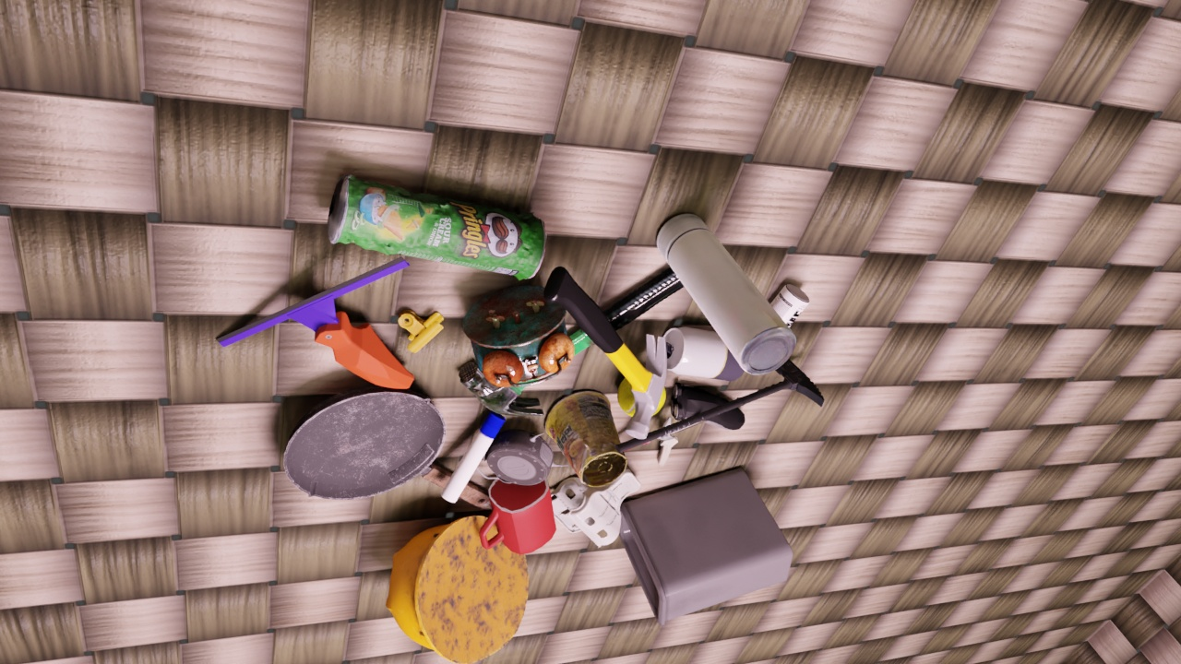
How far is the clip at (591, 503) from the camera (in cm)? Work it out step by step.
Edge pixels: (553, 489), (639, 489)
Physical span across the line of sight ≈ 13.4 cm
Span in pixels = 639 − 553 = 86 px
Focal length ≈ 850 px
Distance from the camera = focal length × physical span ÷ span in pixels = 850 × 13.4 ÷ 86 = 132.4 cm
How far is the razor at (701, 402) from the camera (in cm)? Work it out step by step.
Edge pixels: (670, 402), (744, 416)
Physical span across the line of sight ≈ 11.3 cm
Span in pixels = √((744 − 670)² + (416 − 402)²) = 75 px
Distance from the camera = focal length × physical span ÷ span in pixels = 850 × 11.3 ÷ 75 = 128.1 cm
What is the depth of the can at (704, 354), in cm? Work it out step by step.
Edge pixels: (667, 366), (744, 372)
Physical span across the line of sight ≈ 10.5 cm
Span in pixels = √((744 − 667)² + (372 − 366)²) = 77 px
Distance from the camera = focal length × physical span ÷ span in pixels = 850 × 10.5 ÷ 77 = 115.9 cm
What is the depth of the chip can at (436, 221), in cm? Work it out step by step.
Edge pixels: (330, 207), (544, 250)
Physical span across the line of sight ≈ 23.1 cm
Span in pixels = √((544 − 330)² + (250 − 207)²) = 218 px
Distance from the camera = focal length × physical span ÷ span in pixels = 850 × 23.1 ÷ 218 = 90.1 cm
